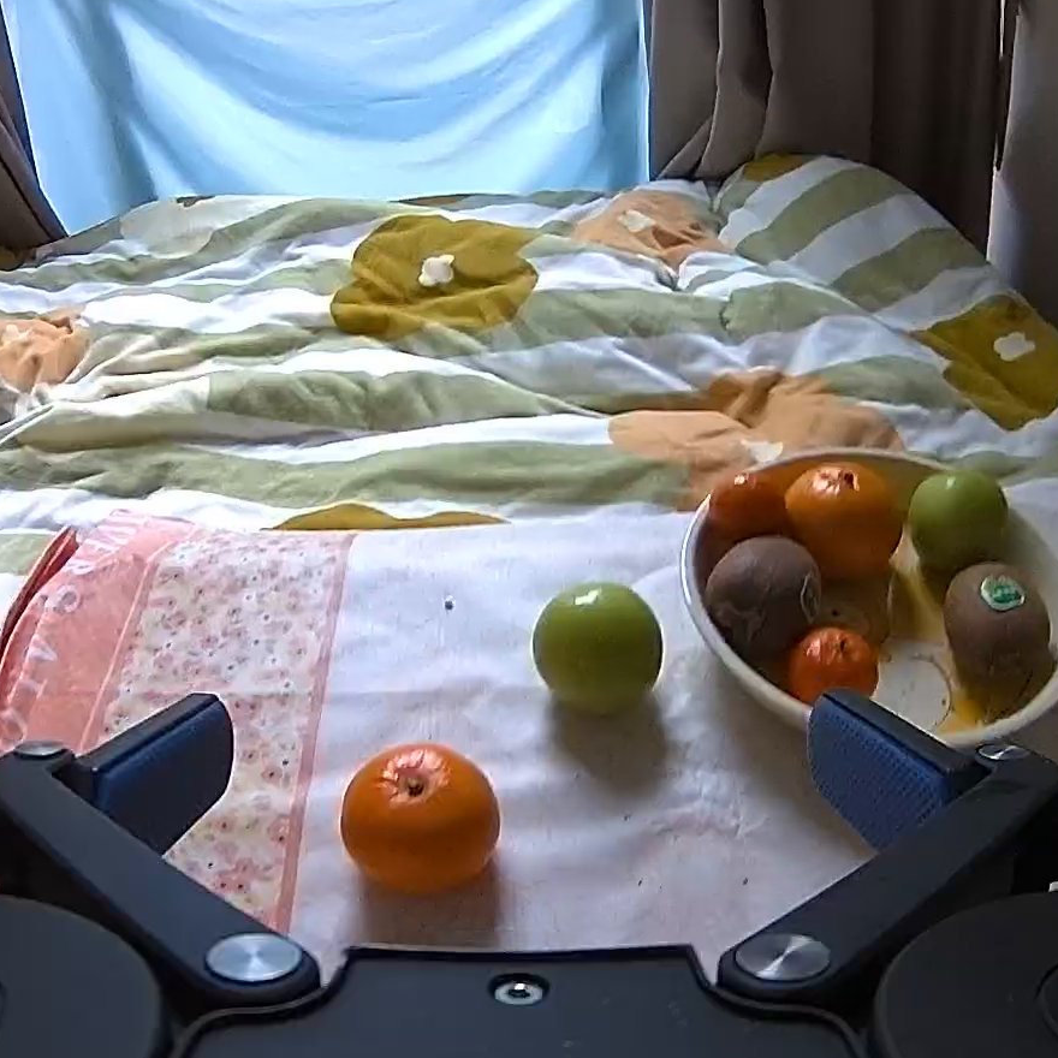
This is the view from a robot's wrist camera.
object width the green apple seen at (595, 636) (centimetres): 5.5
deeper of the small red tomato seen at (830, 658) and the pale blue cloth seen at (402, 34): pale blue cloth
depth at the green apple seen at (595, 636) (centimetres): 36.8
